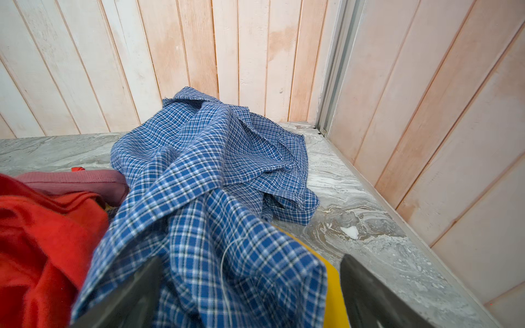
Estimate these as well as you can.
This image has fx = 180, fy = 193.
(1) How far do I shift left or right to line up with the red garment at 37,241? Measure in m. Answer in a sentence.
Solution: The left/right gap between the gripper fingers and the red garment at 37,241 measures 0.111m left.
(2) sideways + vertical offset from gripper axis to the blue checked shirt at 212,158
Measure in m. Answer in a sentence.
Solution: In the gripper's own frame, pointing the fingers straight at the blue checked shirt at 212,158 calls for a shift of 0.024m left and 0.032m up.
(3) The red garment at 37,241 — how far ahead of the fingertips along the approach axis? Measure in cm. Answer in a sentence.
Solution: Projected onto the approach axis, the distance from the fingertips to the red garment at 37,241 comes to 0.8cm.
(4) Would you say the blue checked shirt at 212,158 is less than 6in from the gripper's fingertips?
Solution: Yep.
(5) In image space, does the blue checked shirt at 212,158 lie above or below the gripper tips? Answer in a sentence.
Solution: The blue checked shirt at 212,158 appears above the gripper tips in the picture.
